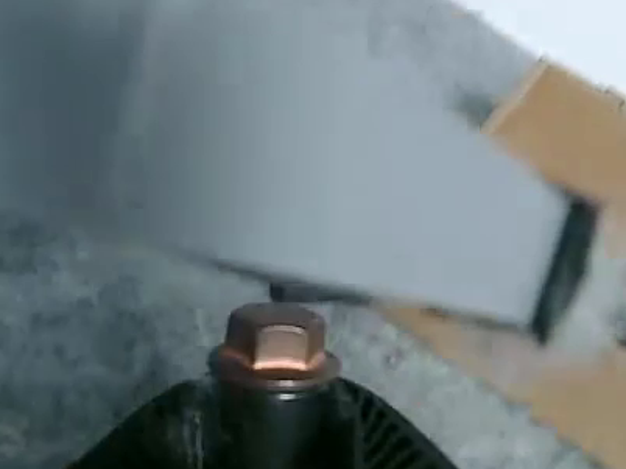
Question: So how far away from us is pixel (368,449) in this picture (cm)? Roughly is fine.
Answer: 10 cm

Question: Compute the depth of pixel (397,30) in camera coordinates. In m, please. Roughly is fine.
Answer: 0.41 m

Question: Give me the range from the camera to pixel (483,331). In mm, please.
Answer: 238 mm

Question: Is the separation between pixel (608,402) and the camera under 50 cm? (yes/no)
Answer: Yes

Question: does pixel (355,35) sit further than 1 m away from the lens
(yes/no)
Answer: No

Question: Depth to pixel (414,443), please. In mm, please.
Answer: 102 mm

